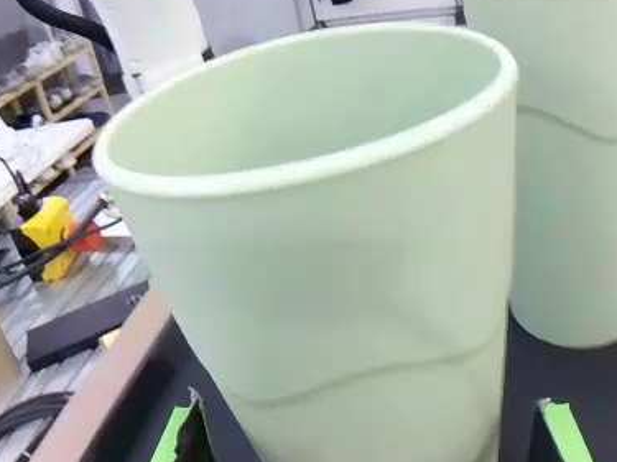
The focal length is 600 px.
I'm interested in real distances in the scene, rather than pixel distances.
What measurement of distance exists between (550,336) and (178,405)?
0.17 metres

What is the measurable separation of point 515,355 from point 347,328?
6.82 inches

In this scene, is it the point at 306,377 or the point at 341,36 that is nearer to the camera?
the point at 306,377

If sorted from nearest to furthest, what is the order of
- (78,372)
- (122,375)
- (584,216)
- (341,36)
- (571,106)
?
(341,36) < (571,106) < (584,216) < (122,375) < (78,372)

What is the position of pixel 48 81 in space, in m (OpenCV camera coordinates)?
(-1.422, -0.813, 2.988)

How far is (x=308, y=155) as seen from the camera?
164 mm

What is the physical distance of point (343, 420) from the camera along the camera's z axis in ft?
0.38

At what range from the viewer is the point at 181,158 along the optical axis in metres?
0.14

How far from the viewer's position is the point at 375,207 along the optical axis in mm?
88

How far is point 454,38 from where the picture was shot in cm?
13.0

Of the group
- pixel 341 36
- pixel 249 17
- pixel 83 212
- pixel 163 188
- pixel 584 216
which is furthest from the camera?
pixel 249 17

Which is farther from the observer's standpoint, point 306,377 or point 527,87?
point 527,87

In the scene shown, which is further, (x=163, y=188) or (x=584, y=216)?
(x=584, y=216)

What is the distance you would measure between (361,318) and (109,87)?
487.4 centimetres

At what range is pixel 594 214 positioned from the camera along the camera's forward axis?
7.94 inches

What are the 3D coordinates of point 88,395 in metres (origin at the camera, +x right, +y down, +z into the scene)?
(-0.117, 0.085, 0.293)

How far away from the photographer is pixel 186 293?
107 millimetres

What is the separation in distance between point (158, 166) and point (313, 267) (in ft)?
0.20

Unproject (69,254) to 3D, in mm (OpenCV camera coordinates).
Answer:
(-301, 27, 713)

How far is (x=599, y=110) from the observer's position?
0.18m

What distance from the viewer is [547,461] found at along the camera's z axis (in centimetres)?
11.5

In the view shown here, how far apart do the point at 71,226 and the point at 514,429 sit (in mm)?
636

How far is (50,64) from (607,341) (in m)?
3.10
